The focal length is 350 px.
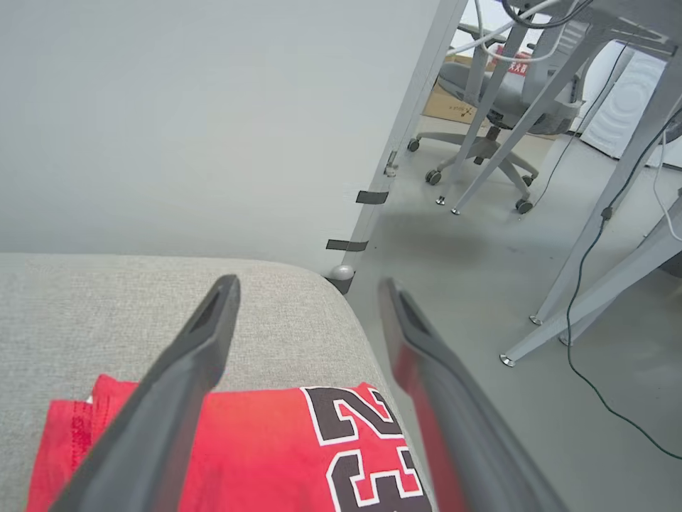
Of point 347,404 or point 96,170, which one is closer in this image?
point 347,404

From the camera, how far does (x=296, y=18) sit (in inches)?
14.38

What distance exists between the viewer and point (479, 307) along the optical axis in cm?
114.4

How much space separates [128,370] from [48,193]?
1.146 ft

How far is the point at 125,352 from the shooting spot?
0.255 metres

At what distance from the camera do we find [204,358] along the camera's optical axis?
0.078 m

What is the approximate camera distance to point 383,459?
230 millimetres

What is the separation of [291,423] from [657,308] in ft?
5.982

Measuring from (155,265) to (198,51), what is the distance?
24.2 cm

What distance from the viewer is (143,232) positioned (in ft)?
1.635

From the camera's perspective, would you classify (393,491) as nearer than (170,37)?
Yes

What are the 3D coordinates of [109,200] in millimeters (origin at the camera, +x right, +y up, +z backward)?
(-329, 79, -454)

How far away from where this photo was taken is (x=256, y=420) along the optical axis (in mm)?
214

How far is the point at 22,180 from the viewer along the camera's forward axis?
0.408m

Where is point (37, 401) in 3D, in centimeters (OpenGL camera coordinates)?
(-20.3, -9.8, -20.4)

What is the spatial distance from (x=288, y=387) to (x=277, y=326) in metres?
0.069

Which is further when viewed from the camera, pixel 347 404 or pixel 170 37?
pixel 170 37
